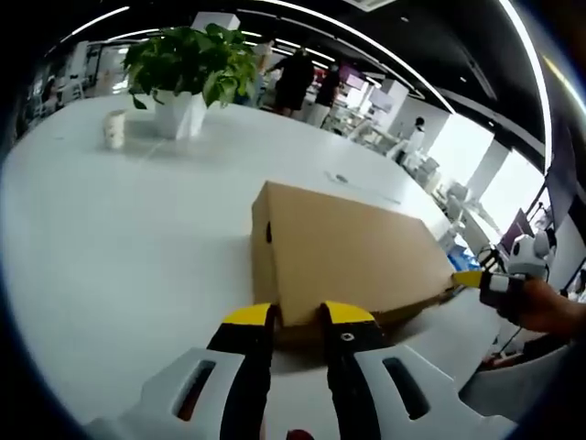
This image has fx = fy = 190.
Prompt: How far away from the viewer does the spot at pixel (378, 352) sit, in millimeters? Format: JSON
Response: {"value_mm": 59}

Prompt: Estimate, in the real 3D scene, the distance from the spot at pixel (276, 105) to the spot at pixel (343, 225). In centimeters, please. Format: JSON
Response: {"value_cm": 286.3}

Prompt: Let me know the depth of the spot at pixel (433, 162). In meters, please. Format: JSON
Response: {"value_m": 3.496}

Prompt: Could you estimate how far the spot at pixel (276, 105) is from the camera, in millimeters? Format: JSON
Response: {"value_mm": 2490}

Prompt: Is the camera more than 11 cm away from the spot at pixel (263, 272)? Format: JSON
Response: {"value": true}

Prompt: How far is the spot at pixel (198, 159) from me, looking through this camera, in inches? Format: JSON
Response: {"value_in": 14.0}

